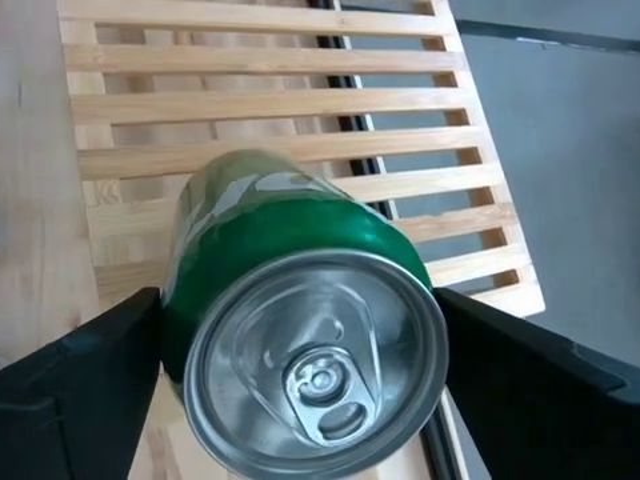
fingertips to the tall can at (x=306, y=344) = 1.1 inches.
